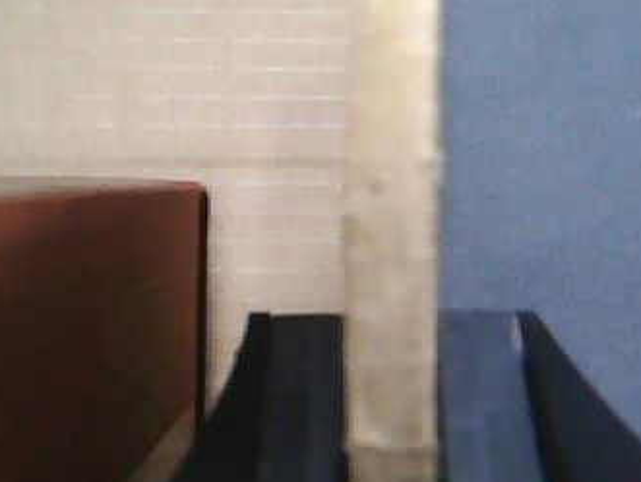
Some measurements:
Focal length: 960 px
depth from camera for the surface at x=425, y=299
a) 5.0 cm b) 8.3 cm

b

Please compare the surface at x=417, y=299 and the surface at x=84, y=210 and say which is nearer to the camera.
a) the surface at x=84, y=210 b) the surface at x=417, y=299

b

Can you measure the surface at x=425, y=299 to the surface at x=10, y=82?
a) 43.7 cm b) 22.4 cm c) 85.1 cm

b

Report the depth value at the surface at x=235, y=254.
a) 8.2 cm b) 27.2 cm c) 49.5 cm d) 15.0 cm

b

